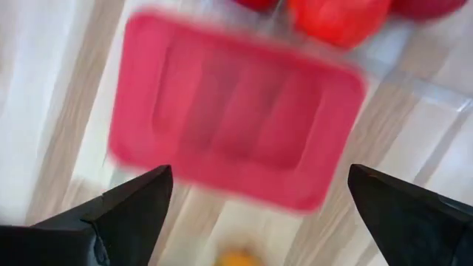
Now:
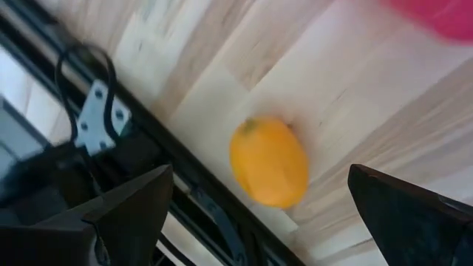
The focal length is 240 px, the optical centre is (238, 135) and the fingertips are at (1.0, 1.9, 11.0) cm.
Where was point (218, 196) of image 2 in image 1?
out of view
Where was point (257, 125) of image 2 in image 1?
[223, 262]
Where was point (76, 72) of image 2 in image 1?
out of view
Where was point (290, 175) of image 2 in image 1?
out of view
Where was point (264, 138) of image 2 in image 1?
out of view
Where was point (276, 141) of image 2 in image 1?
out of view
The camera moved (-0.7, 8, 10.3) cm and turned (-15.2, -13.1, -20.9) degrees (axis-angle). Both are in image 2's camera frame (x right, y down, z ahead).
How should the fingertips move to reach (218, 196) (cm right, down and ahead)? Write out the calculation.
Same point in image 1: out of view, so can't triangulate
Depth by eye ≈ 25.8 cm
Right of the camera = (x − centre x) × depth ÷ focal length = (218 − 238) × 25.8 ÷ 240 = -2.1 cm
Down from the camera = (y − centre y) × depth ÷ focal length = (196 − 135) × 25.8 ÷ 240 = 6.6 cm
From the fingertips = (right, down, depth) − fingertips = (-2.1, 6.6, 25.8) − (1.0, 1.9, 11.0) = (-3.1, 4.7, 14.8) cm
Between the fingers? no
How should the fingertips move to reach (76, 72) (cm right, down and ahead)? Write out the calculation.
Same point in image 1: out of view, so can't triangulate
Depth by eye ≈ 26.2 cm
Right of the camera ≈ -18.0 cm
Down from the camera ≈ -7.0 cm
From the fingertips = (right, down, depth) − fingertips = (-18.0, -7.0, 26.2) − (1.0, 1.9, 11.0) = (-19.0, -8.9, 15.2) cm
Between the fingers? no
